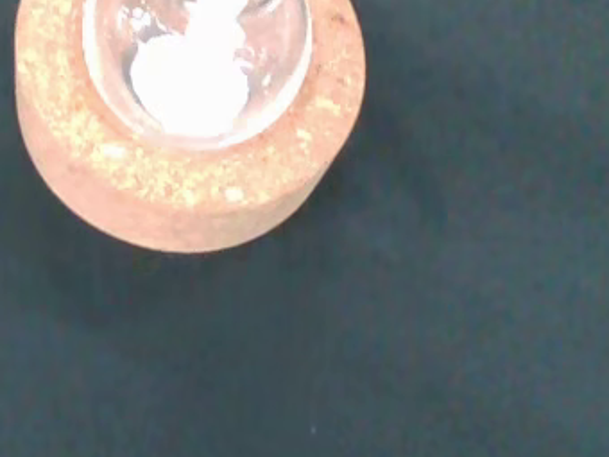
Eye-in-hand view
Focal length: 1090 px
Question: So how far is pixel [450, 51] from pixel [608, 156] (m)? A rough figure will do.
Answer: The distance is about 0.05 m.

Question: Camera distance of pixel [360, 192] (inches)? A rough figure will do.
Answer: Pixel [360, 192] sits about 11 in away.

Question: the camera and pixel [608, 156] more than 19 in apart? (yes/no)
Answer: No

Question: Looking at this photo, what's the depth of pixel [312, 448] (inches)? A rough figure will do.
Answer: Approximately 10 in.

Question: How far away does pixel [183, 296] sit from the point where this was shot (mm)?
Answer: The camera is 251 mm from pixel [183, 296].

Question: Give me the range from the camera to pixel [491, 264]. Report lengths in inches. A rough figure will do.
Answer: Maybe 11 in.

